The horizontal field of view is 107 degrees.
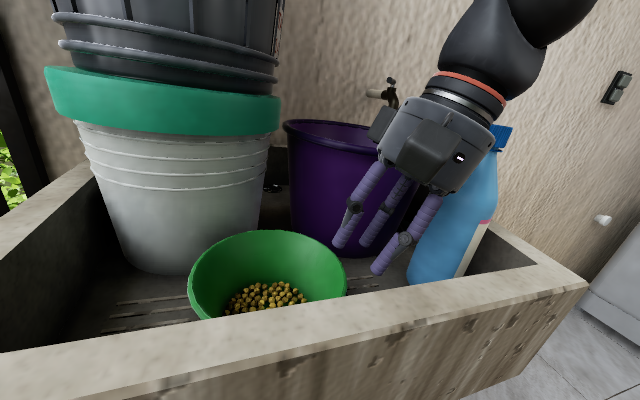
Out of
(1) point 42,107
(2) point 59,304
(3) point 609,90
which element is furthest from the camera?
(3) point 609,90

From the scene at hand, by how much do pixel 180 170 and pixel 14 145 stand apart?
0.538m

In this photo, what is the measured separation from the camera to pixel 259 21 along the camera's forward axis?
27.3 centimetres

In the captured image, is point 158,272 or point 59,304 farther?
point 158,272

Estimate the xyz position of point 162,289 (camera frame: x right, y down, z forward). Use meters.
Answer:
(-0.202, 0.115, 0.308)

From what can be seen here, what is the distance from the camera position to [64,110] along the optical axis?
0.229m

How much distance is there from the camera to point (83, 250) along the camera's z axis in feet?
0.963

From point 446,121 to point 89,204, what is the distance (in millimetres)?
414

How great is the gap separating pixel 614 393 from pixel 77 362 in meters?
1.950

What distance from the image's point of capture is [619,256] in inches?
55.24

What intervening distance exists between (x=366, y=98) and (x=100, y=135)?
614 millimetres

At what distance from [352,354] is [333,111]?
0.623 m

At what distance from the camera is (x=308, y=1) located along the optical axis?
21.76 inches

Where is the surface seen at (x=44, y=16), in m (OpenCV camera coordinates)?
(-0.514, -0.342, 0.448)

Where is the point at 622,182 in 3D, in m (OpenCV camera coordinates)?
(1.617, -0.094, 1.283)

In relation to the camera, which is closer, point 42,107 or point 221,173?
point 221,173

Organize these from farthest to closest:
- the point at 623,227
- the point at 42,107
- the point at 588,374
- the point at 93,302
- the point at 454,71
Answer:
the point at 623,227, the point at 588,374, the point at 42,107, the point at 93,302, the point at 454,71

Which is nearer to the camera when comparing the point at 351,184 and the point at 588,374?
the point at 351,184

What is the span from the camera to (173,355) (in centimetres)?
13.6

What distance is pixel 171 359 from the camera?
5.29 inches

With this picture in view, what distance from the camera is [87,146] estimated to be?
261 mm

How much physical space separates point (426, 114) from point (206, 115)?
202 mm

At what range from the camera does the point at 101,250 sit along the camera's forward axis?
13.41 inches
